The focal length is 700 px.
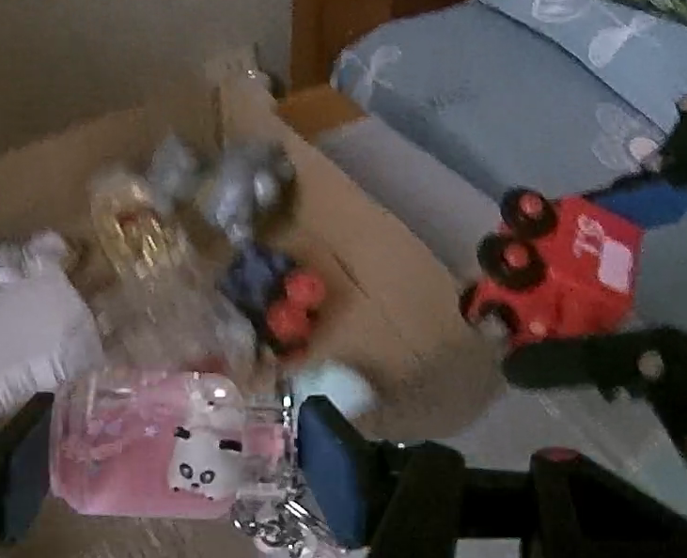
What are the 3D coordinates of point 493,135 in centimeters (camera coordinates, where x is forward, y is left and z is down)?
(70.1, -15.8, -14.3)

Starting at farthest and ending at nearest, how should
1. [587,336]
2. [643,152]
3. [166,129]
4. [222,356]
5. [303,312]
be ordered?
[643,152] > [166,129] > [303,312] > [222,356] > [587,336]

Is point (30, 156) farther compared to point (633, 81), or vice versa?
point (633, 81)

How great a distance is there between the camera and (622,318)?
19.6 cm

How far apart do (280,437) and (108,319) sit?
16.1 cm

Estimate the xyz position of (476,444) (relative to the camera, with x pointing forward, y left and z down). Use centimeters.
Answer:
(34.5, -6.9, 8.3)

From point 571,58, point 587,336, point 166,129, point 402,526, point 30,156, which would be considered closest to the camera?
point 402,526

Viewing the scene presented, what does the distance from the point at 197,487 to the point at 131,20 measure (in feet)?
2.753

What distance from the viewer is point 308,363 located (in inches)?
13.64

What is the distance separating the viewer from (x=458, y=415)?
0.321 m

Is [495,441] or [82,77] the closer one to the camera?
[495,441]

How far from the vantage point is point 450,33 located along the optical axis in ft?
2.700

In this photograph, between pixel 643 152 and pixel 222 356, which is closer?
pixel 222 356

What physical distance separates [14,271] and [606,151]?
592 millimetres

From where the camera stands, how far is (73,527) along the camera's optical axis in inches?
10.49

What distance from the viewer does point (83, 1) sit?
2.555ft

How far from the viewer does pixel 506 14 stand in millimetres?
869

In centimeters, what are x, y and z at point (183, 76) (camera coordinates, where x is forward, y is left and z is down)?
(94.9, 22.1, -28.9)

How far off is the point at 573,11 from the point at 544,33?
0.212ft

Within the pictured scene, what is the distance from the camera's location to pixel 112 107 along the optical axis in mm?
906

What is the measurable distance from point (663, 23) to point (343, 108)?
485 mm

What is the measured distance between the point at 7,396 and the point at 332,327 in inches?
6.54

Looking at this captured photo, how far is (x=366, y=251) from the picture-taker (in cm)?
36.8
